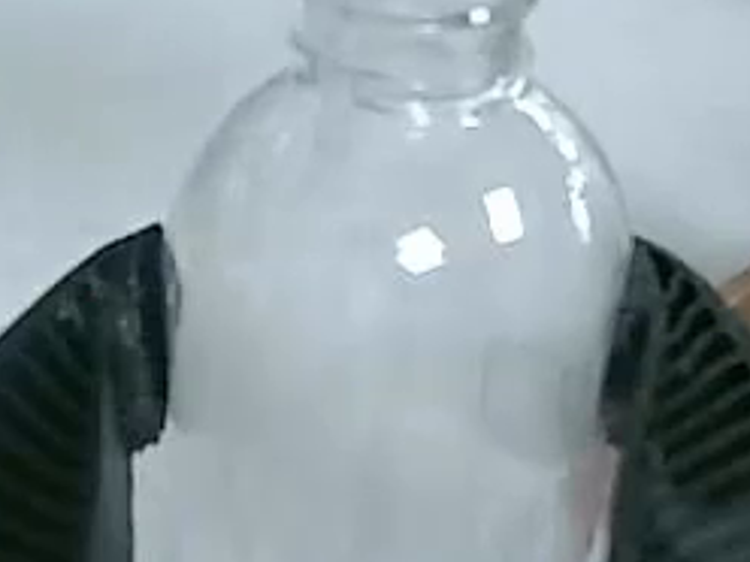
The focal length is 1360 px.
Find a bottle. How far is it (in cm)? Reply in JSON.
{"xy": [400, 237], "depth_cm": 11.6}
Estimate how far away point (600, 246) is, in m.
0.123
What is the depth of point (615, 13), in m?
0.443
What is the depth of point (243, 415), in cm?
12.3
